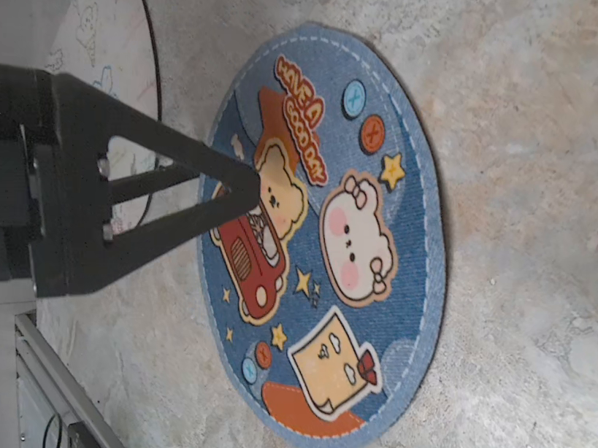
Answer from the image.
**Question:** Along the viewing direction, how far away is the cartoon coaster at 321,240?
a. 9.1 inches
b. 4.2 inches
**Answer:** a

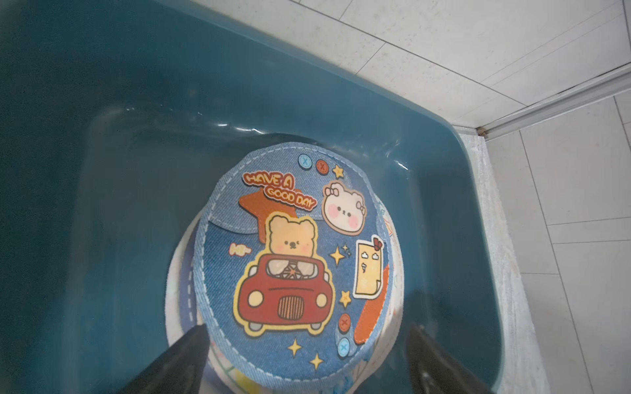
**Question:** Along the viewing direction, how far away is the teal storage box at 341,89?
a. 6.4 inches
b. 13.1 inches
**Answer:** a

